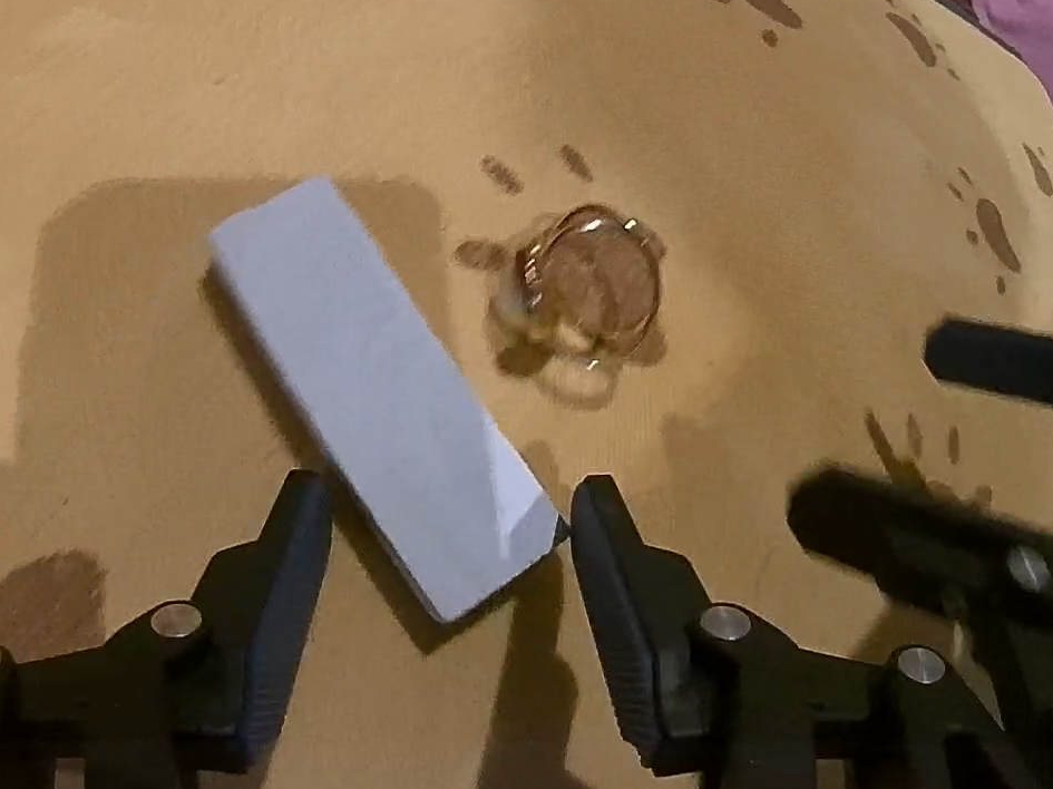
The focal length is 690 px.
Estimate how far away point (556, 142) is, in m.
0.186
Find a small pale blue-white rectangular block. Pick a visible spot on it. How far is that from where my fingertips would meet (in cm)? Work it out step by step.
Where the fingertips would meet: pixel (444, 492), depth ≈ 13.1 cm
Small pale blue-white rectangular block: pixel (459, 509), depth ≈ 11.5 cm
Forward = object depth - fingertip depth = 11.5 - 13.1 = -1.6 cm
Right of the fingertips ≈ 0.3 cm
Down from the fingertips ≈ -0.1 cm
Total distance = √(forward² + right² + down²) = √((-1.6)² + 0.3² + (-0.1)²) = 1.6 cm
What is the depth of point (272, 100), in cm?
16.6
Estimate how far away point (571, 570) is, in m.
0.137
